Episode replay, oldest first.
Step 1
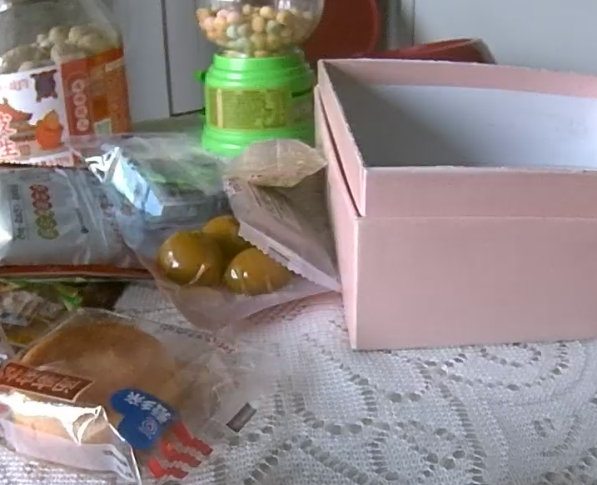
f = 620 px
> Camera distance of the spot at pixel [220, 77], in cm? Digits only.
41.2
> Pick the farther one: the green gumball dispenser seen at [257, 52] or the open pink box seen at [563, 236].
green gumball dispenser
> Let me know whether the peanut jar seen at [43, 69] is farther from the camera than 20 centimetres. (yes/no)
Yes.
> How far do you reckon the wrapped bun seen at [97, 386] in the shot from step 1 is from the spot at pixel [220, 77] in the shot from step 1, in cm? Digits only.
29.1
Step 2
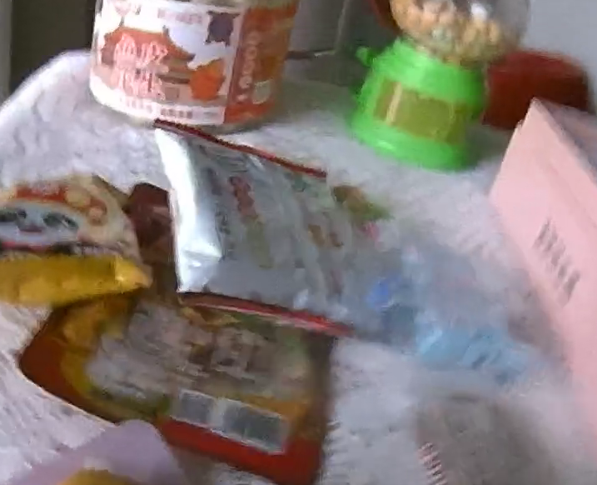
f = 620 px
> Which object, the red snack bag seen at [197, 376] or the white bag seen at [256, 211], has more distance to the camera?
white bag
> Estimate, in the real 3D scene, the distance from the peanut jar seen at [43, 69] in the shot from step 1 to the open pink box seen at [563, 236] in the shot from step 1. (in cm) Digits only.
32.2
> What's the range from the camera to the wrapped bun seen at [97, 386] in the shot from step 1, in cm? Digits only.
16.4
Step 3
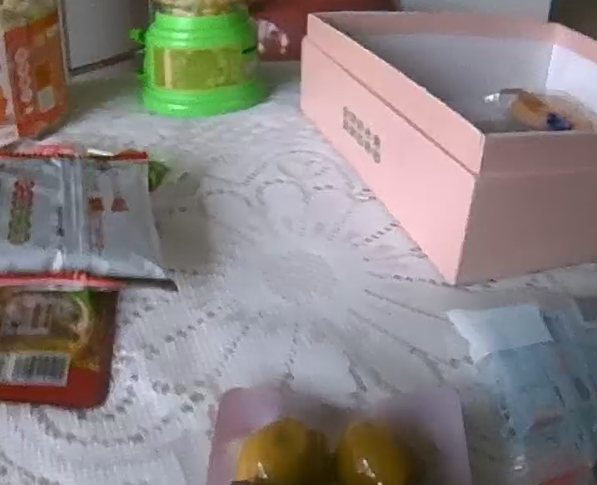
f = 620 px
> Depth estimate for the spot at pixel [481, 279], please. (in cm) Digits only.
25.3
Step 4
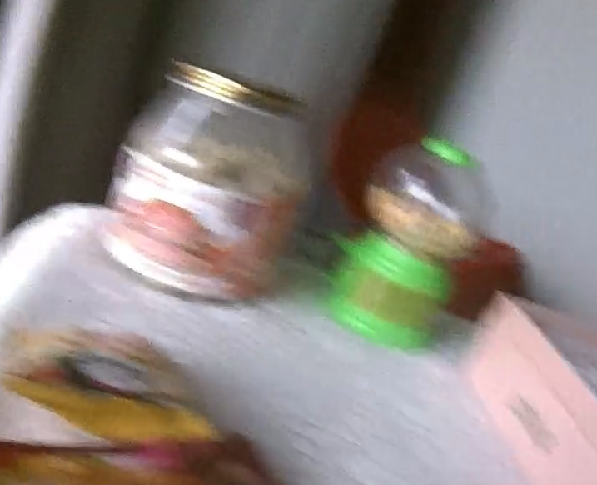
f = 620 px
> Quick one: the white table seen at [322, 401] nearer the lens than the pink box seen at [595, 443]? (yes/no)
No.
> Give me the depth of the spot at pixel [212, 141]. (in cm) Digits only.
38.5
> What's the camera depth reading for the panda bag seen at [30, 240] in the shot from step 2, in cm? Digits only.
18.9
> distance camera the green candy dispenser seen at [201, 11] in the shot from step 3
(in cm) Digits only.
38.1
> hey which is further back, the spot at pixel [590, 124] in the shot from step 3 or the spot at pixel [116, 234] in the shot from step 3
spot at pixel [590, 124] in the shot from step 3
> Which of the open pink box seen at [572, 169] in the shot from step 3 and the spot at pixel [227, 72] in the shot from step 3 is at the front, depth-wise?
open pink box seen at [572, 169] in the shot from step 3
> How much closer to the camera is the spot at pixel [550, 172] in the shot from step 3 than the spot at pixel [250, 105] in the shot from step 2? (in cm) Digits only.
12.6
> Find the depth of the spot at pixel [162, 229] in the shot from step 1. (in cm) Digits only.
26.7
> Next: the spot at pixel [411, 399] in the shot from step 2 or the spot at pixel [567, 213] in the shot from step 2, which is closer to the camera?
spot at pixel [411, 399] in the shot from step 2
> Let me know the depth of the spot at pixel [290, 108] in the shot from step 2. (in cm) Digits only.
41.0
